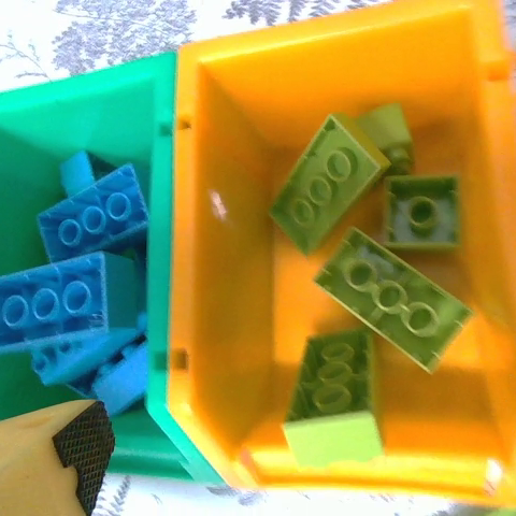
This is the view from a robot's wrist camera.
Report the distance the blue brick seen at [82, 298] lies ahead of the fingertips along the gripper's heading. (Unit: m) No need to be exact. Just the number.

0.08

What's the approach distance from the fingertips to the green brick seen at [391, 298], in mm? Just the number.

88

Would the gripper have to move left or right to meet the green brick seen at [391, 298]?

right

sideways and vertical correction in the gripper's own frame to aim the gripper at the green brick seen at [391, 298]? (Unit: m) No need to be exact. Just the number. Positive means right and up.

[0.03, -0.02]

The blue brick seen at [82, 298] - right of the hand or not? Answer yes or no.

No.

